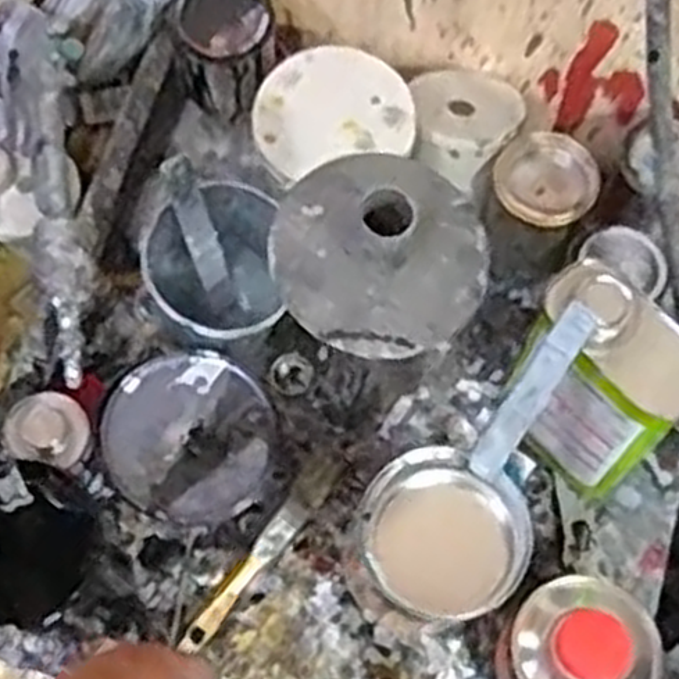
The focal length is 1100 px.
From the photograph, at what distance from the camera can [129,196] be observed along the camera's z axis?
87.3cm

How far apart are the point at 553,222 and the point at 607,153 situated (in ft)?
0.383

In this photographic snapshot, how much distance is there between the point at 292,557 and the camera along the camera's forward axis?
31.87 inches

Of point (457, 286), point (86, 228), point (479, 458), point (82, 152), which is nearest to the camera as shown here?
point (457, 286)

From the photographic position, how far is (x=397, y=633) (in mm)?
792

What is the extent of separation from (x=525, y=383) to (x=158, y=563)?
1.042 feet

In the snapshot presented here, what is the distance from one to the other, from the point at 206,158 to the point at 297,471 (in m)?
0.282

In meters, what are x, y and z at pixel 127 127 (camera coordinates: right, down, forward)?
(-0.158, -0.158, 0.829)

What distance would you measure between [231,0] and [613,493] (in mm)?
464

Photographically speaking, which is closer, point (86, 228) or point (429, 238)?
point (429, 238)

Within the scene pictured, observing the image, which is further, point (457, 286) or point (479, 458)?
point (479, 458)

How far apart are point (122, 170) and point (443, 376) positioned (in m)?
0.291

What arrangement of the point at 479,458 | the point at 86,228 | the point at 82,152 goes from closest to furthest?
the point at 479,458, the point at 86,228, the point at 82,152

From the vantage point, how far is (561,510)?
827mm

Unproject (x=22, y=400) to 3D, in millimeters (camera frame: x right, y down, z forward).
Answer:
(-208, 40, 721)

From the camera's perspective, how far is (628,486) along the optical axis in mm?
849

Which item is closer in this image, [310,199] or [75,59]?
[310,199]

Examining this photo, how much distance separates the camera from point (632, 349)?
2.283 feet

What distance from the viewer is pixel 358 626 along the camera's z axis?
79.5 cm

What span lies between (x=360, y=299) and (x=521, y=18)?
1.100 feet

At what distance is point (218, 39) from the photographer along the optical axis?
0.791m

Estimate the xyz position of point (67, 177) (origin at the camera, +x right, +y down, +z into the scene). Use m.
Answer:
(-0.191, -0.114, 0.779)

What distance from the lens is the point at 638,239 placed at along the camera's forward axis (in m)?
0.828
